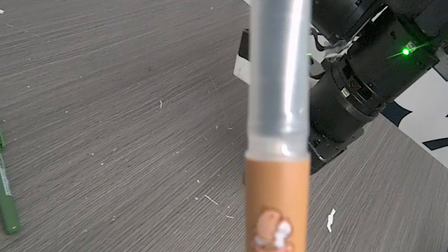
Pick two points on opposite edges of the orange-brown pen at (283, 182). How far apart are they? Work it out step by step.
True size ≈ 1.1 cm
Edges: (245, 182), (308, 182)
Size in the image = 308 - 245 = 63 px
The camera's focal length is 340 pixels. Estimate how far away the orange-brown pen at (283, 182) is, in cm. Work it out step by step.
Distance = focal length × true size / size in the image = 340 × 1.1 / 63 = 5.9 cm
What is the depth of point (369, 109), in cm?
28.8
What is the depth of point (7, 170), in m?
0.303
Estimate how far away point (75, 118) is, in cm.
36.2
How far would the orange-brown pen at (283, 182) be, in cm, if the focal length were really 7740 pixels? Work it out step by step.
Distance = focal length × true size / size in the image = 7740 × 1.1 / 63 = 135.1 cm
